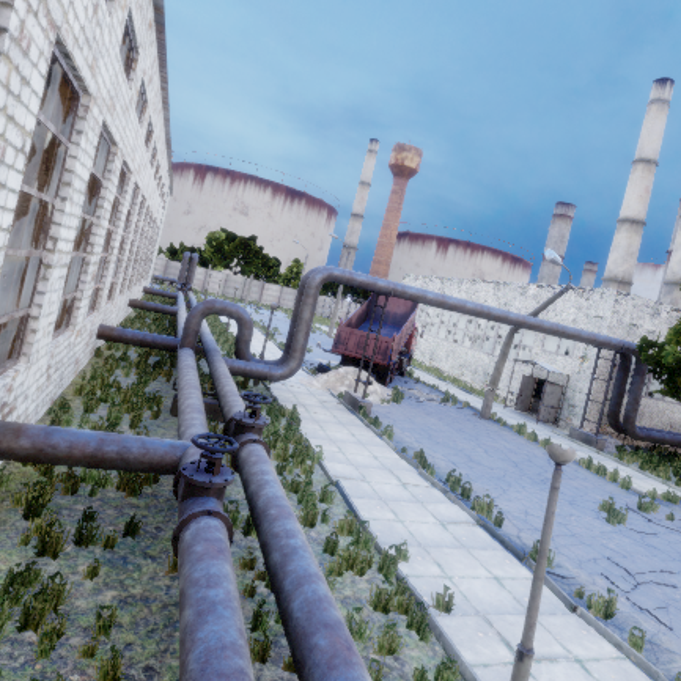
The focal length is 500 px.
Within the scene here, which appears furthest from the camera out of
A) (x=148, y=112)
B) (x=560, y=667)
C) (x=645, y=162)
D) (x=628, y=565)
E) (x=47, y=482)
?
(x=645, y=162)

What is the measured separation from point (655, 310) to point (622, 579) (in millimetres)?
20855

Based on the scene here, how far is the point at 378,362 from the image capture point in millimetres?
25688

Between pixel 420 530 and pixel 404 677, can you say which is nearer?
pixel 404 677

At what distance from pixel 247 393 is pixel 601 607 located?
24.6 feet

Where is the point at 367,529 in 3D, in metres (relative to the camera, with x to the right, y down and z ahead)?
(0.52, 3.37, 9.42)

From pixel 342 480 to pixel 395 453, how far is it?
3663 millimetres

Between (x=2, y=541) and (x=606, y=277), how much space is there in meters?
53.3

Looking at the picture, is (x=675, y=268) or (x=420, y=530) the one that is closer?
(x=420, y=530)

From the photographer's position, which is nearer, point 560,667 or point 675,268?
point 560,667

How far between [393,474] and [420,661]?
22.9ft

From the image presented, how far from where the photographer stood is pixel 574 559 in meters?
11.0

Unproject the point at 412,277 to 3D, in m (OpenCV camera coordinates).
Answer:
(7.16, -6.26, 48.28)

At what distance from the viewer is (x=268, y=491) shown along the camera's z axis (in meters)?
7.75

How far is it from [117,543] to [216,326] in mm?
27457

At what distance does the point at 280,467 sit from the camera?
11954 millimetres

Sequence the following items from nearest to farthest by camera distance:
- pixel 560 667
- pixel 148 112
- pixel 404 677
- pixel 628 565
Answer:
pixel 404 677 → pixel 560 667 → pixel 628 565 → pixel 148 112

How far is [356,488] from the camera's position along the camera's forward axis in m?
12.3

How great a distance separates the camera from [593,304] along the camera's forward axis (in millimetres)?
26871

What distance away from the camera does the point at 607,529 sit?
13344 mm

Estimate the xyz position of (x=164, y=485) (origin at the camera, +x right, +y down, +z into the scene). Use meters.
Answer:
(-3.38, 2.76, 10.19)

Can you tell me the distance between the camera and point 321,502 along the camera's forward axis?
35.9 ft

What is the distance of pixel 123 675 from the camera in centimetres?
564
